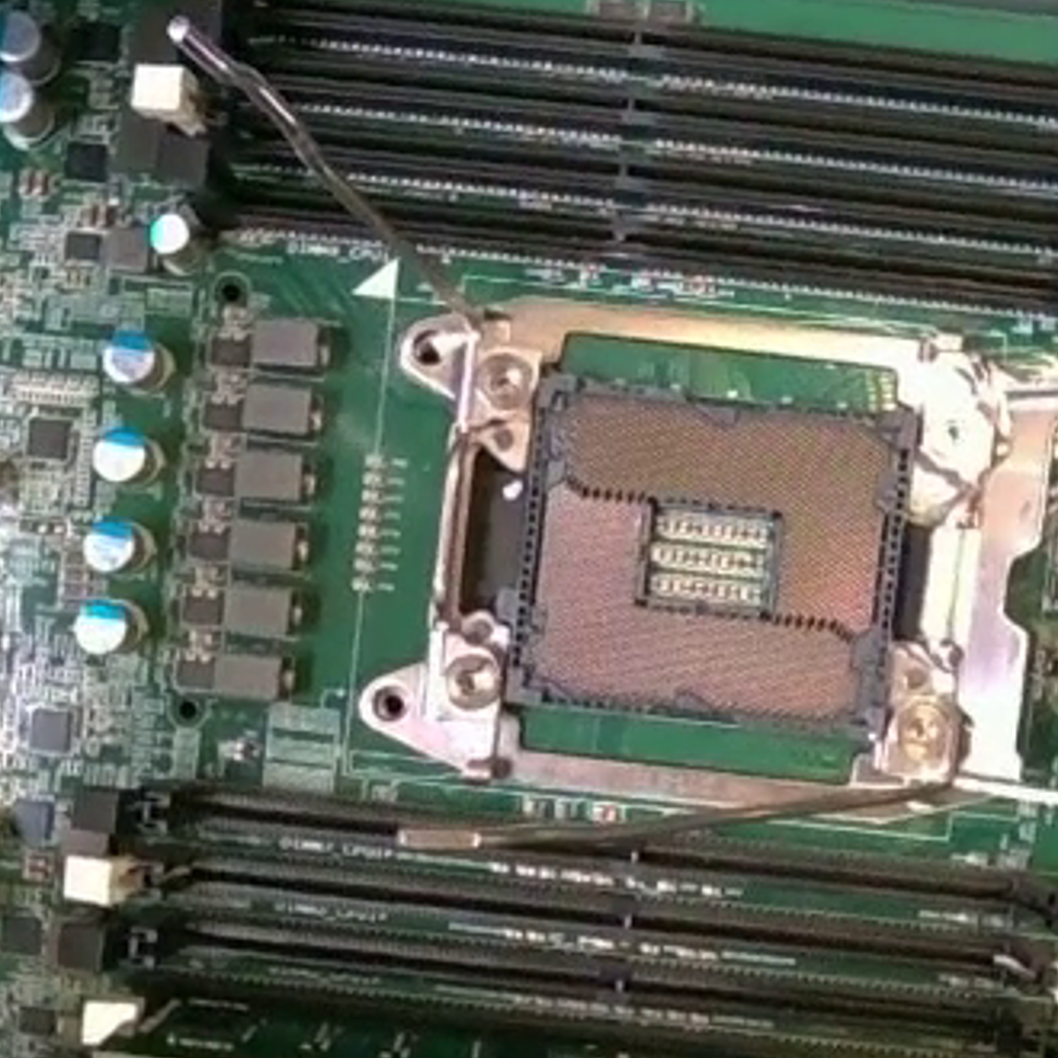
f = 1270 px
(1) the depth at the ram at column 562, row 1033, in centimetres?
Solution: around 19.8cm
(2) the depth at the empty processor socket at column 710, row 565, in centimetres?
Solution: around 19.9cm
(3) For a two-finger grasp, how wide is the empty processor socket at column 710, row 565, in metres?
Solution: around 0.056m
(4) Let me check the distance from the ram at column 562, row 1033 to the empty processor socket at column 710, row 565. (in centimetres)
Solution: around 7.7cm
